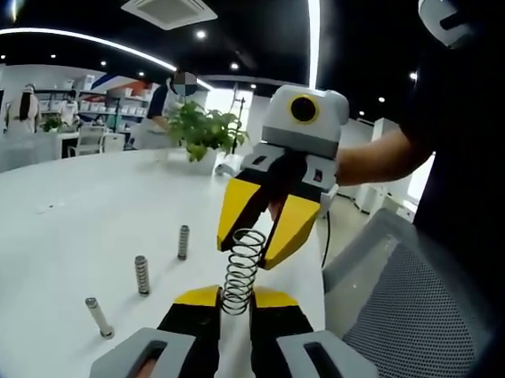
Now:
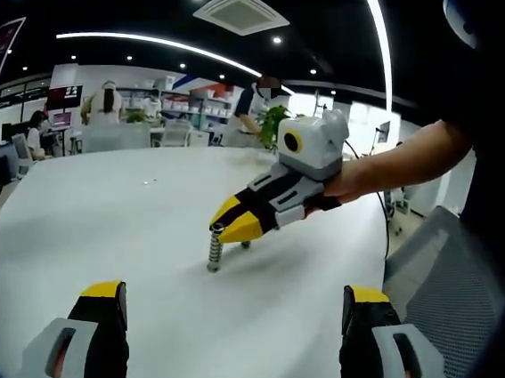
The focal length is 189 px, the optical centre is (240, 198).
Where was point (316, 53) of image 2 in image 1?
[240, 48]
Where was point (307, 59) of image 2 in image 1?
[229, 53]
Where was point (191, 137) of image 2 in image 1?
[106, 141]
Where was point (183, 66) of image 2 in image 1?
[103, 63]
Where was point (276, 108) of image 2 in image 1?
[187, 105]
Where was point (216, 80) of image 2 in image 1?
[135, 78]
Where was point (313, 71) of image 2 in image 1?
[234, 66]
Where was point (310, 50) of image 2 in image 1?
[234, 44]
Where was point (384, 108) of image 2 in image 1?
hidden
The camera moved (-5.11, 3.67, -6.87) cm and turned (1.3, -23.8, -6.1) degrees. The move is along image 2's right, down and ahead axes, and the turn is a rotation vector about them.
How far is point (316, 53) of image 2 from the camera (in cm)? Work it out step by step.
Match in image 1: (240, 48)
Lens distortion: too large to triangulate
Depth by eye ≈ 287.8 cm
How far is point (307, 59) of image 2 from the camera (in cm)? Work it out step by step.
Match in image 1: (229, 53)
Lens distortion: too large to triangulate
Depth by eye ≈ 321.8 cm
